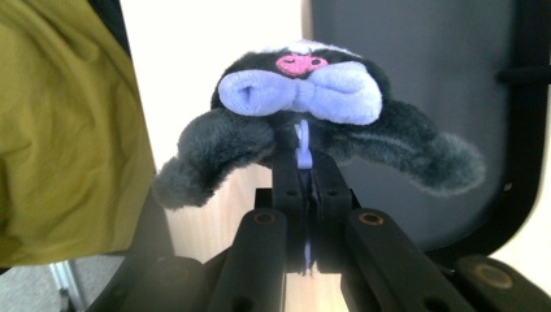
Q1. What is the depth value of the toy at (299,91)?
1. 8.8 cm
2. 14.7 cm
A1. 1.

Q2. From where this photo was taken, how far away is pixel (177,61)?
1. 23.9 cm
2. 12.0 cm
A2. 1.

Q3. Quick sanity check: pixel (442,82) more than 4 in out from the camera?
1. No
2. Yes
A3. 2.

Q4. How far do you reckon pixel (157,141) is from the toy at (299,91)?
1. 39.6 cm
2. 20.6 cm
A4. 2.

